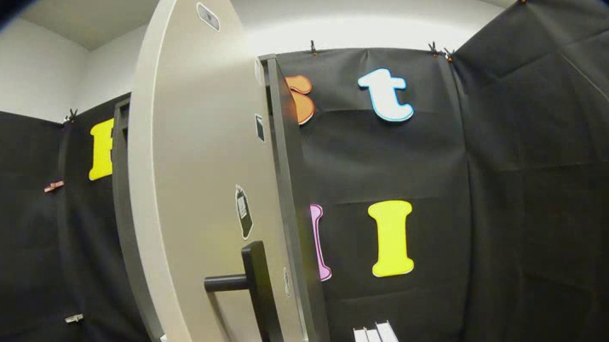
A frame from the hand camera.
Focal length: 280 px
Given point (426, 248) and point (540, 185), return the one closer to the camera.
point (540, 185)

Given point (445, 293) and point (559, 295), return the one closer to the camera.
point (559, 295)

does the camera sit more than 2m from point (96, 235)
No.

Estimate how far point (445, 293) lies from point (559, 295) in the physical scene. (Unit: m) A rough figure will do.
0.44

Please report the distance between the lens and point (391, 283). (Unit: m) A rough figure will do.
0.84

